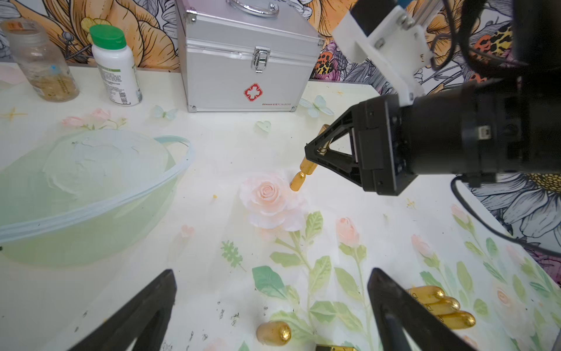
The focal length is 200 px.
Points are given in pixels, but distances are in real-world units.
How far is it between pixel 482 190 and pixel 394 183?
0.69 metres

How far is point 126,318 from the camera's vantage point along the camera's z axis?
6.5 cm

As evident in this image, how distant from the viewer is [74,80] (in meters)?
0.32

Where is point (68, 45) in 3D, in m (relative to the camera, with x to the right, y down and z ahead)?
(-0.394, -0.221, 0.374)

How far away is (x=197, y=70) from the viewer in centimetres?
33.5

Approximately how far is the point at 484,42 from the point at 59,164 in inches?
37.18

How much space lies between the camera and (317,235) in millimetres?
323

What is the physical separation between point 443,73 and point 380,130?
0.71 metres

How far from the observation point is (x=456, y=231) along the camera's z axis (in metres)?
0.43

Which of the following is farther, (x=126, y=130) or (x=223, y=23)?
(x=126, y=130)

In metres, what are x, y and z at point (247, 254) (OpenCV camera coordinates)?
(-0.038, 0.110, 0.273)

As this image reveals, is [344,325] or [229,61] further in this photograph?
[229,61]

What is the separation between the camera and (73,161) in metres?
0.27

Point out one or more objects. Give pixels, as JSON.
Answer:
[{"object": "gold lipstick tube", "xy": [307, 167]}]

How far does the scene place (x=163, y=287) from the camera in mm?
84

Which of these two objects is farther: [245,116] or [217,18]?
[245,116]

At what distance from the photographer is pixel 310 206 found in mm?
353

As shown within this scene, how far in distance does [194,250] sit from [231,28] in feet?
1.01
